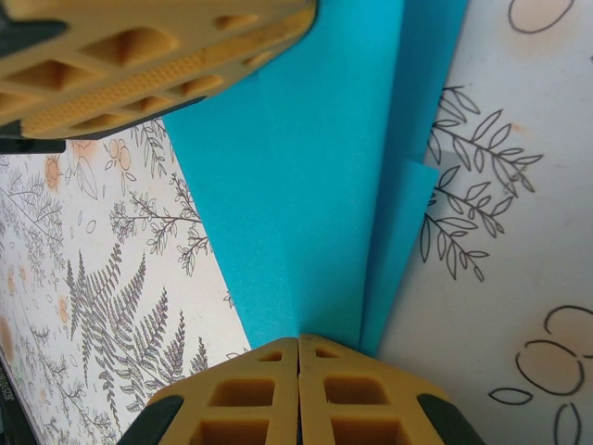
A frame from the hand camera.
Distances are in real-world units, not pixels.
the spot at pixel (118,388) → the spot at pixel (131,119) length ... 5.8 in
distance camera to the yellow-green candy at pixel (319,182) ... Not visible
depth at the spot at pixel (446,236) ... 2.8 in
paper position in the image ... (306,185)
